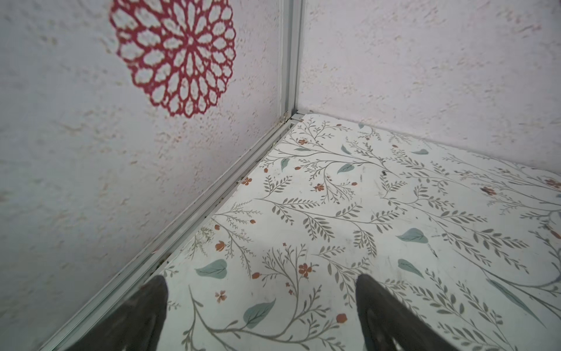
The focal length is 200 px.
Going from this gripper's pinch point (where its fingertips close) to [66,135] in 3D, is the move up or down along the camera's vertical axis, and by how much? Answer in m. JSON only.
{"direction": "up", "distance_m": 0.083}

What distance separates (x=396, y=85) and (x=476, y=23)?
4.28 inches

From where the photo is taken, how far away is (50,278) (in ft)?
0.643

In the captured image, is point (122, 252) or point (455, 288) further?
point (122, 252)

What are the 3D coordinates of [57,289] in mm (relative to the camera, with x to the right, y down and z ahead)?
(-215, 113, 204)

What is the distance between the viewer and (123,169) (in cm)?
22.2

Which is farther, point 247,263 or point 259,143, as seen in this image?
point 259,143

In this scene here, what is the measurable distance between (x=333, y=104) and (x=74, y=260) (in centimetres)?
48.8

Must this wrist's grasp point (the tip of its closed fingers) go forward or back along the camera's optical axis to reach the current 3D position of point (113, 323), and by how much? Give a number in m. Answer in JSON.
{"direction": "back", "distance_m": 0.033}

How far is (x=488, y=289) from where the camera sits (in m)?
0.182

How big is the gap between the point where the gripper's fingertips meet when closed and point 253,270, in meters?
0.118

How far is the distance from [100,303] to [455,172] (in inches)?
19.64

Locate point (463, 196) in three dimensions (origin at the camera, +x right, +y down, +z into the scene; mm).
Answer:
(262, 28, 256)

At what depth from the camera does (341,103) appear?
43.1 centimetres

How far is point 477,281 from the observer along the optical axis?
18.7cm

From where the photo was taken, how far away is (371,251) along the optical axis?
0.212 m

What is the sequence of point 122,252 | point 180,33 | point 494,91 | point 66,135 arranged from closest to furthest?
point 66,135 < point 180,33 < point 122,252 < point 494,91

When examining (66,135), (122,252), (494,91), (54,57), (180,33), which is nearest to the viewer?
(54,57)

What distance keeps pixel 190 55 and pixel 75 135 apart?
14.9 centimetres

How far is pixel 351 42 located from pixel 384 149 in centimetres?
19.4

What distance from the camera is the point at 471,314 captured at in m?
0.170

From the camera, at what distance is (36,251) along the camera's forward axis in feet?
0.591

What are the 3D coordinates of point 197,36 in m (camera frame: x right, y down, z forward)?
(-0.083, -0.163, 0.247)

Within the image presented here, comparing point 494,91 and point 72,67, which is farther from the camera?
point 494,91

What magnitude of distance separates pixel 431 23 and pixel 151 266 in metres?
0.502

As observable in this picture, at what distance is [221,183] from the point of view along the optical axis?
353 millimetres

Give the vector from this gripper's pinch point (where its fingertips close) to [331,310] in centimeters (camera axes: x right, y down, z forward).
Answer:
(6.2, 6.4, 8.2)
